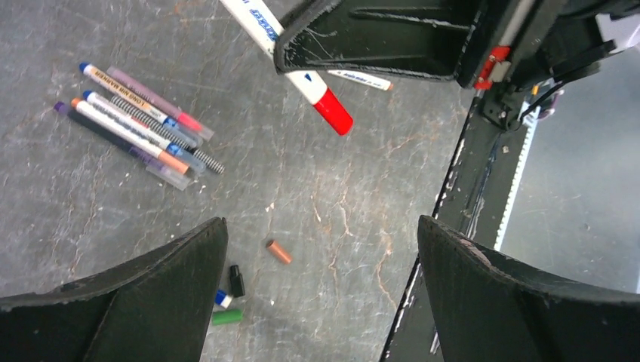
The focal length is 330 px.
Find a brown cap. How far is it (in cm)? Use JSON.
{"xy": [274, 246], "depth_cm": 36.8}
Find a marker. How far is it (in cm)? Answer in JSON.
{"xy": [94, 98], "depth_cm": 31.7}
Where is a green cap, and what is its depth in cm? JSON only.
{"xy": [229, 316], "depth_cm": 34.6}
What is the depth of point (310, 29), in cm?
13.2
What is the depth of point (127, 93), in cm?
32.8
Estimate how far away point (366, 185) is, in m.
0.43
